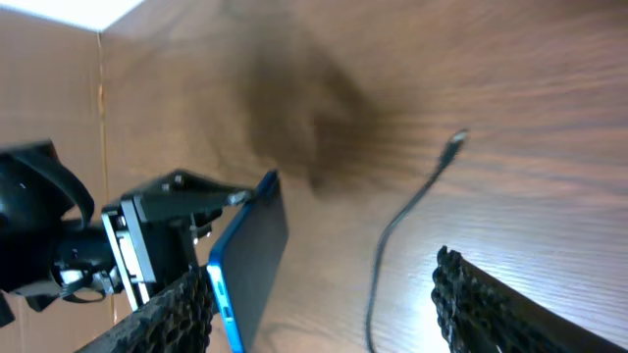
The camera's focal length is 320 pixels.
| the phone distance along gripper axis (millimeters) | 102 |
| the phone offset left or right (millimeters; count right as positive) | -43 |
